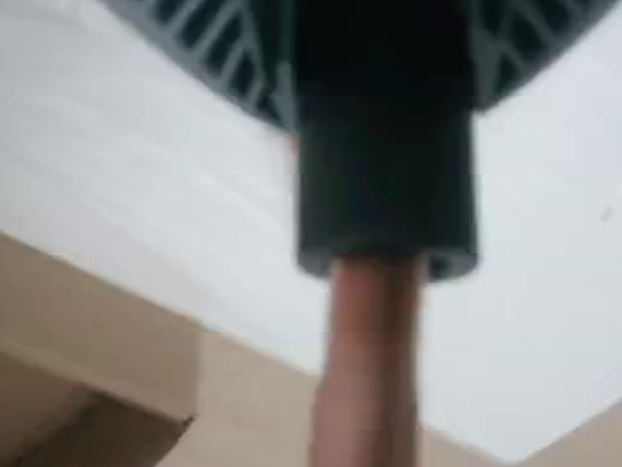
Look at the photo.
So how far away from us is the black sleeve at pixel (382, 140) in this picture? -> Somewhere near 0.109 metres.
At what distance from the camera does point (448, 408) appear? -> Maybe 0.320 metres.
How far does point (234, 1) lie from the point of view of this shot? -> I'd estimate 0.103 metres.
Guess how far point (555, 320) is from the lens. -> Depth: 0.315 metres.
